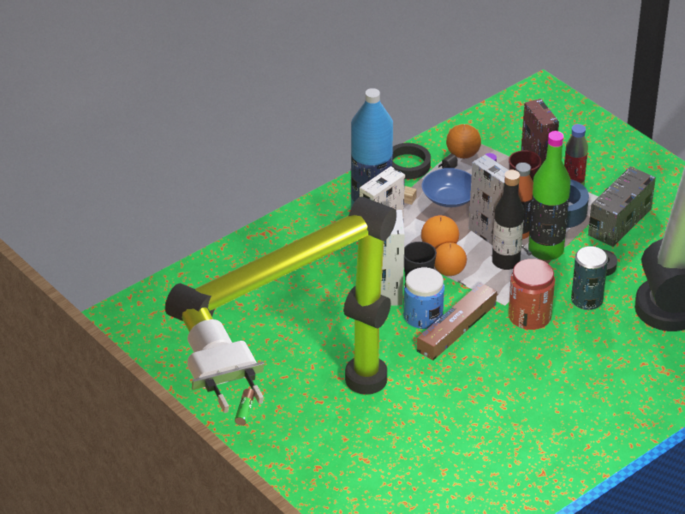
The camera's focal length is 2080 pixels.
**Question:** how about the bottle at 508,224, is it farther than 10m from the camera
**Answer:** No.

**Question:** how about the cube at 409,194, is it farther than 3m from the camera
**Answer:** Yes.

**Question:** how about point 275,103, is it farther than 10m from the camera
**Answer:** No.

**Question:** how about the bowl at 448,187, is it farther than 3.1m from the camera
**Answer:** Yes.

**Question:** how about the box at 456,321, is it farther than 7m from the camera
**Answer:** No.

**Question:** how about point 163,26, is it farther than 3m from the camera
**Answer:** Yes.

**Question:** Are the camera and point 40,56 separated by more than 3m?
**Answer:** Yes.

